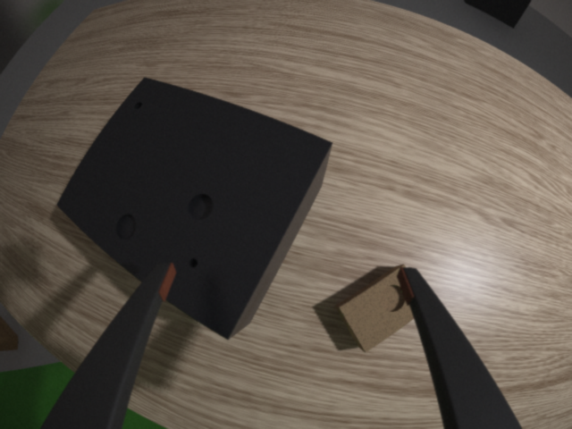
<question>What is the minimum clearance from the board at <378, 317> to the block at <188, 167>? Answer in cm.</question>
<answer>5.3 centimetres</answer>
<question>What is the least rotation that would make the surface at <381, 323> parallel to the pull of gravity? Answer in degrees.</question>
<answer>90 deg</answer>
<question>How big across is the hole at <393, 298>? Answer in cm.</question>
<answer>2.1 centimetres</answer>
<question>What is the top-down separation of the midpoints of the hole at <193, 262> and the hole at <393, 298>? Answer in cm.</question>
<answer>13.1 centimetres</answer>
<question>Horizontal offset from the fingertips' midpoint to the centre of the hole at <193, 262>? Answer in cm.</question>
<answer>5.2 centimetres</answer>
